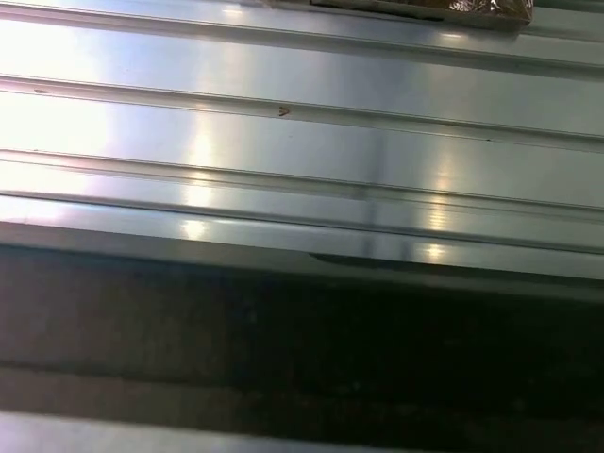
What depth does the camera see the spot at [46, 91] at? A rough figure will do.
8 inches.

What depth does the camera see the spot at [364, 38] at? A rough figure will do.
8 inches.

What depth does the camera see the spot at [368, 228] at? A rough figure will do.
8 inches.

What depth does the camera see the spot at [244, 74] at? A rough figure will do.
8 inches.

